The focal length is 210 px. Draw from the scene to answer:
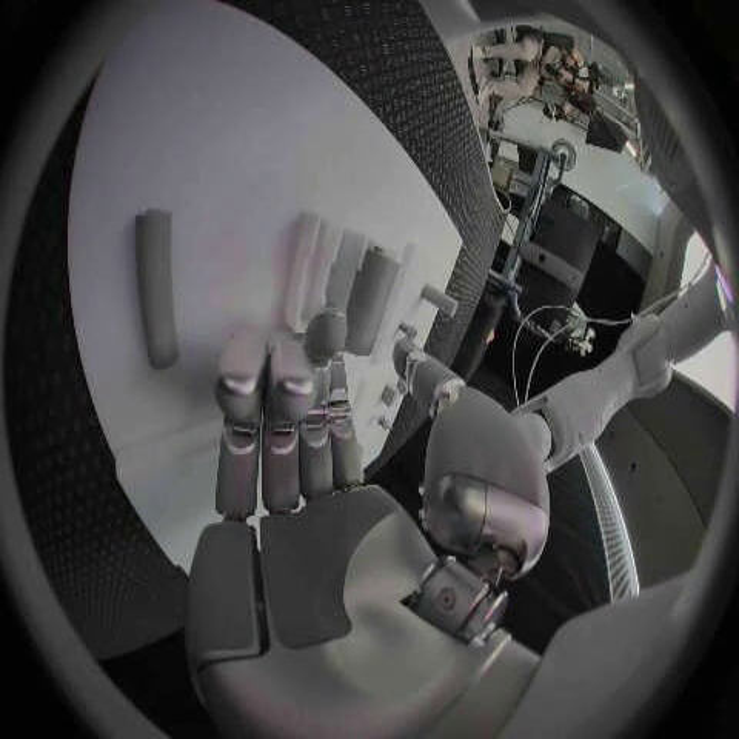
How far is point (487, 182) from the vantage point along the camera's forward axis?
27.1 cm

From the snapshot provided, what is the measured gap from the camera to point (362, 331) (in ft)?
0.449

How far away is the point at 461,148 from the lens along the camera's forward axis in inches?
7.02

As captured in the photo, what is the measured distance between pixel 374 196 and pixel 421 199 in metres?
0.064

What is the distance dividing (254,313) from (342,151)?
0.297ft

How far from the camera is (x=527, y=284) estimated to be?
2.821 ft

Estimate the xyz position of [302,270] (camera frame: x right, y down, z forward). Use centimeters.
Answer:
(-3.6, -4.6, 11.2)

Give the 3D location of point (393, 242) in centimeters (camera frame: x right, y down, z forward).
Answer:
(2.5, -8.6, 16.2)

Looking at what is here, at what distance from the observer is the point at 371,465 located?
444 millimetres

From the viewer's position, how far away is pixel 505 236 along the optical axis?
135.9 cm

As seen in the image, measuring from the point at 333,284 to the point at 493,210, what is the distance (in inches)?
17.37

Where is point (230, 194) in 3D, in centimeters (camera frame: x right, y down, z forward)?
(-5.9, -6.1, 6.7)

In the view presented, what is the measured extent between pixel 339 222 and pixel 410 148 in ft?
0.299

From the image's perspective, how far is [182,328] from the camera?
0.076 metres

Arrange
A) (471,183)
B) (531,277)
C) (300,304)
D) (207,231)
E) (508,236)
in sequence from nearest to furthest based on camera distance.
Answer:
(207,231) < (300,304) < (471,183) < (531,277) < (508,236)

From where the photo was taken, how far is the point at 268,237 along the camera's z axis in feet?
0.298

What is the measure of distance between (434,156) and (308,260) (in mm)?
162

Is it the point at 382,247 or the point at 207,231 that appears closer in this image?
the point at 207,231

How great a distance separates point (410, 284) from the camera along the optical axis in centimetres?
20.8

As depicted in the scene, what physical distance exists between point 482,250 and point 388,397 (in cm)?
37.1

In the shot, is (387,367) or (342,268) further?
(387,367)

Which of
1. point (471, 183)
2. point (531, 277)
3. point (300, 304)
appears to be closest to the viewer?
point (300, 304)

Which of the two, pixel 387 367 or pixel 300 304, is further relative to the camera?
pixel 387 367
